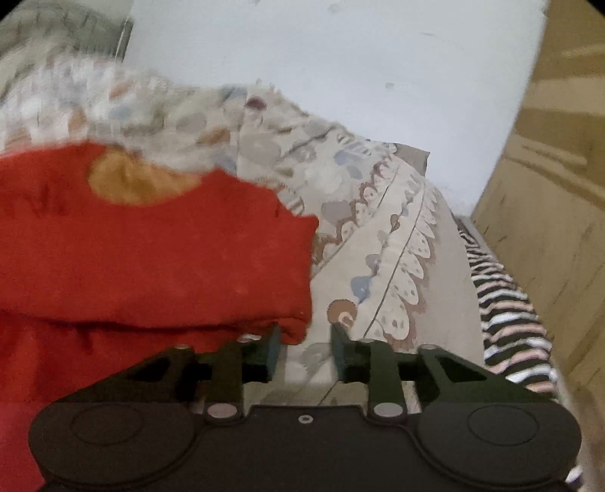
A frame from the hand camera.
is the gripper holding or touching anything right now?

It doesn't appear to be holding anything; the jaws are open and empty.

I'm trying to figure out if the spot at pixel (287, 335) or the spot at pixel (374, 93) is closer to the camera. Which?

The spot at pixel (287, 335)

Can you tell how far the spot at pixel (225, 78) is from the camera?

46.6 inches

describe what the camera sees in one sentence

A red garment lies on a bed with a patterned cover, with a pale wall behind, a wood-look surface and a striped cloth on the right, and a black gripper at the bottom.

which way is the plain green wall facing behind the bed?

The wall behind the bed isn't green, it's a pale whitish color.

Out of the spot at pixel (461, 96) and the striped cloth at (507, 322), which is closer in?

The striped cloth at (507, 322)

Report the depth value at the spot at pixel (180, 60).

45.8 inches

